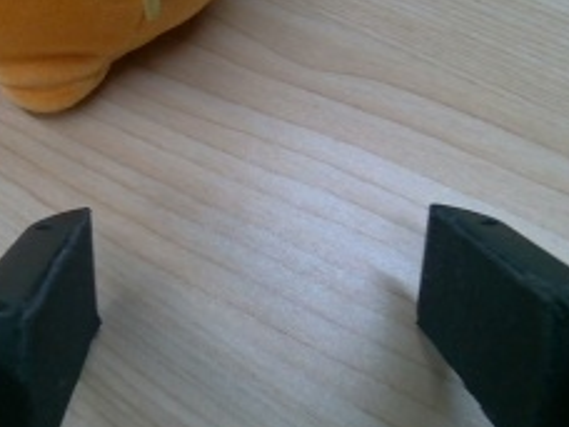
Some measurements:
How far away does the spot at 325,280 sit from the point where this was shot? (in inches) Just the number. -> 4.6
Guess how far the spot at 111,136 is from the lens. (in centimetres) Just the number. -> 12.8
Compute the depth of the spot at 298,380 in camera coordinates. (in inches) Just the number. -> 4.2
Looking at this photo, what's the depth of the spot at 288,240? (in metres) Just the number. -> 0.120
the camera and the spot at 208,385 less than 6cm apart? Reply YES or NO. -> NO
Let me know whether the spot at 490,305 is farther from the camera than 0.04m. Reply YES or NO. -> YES
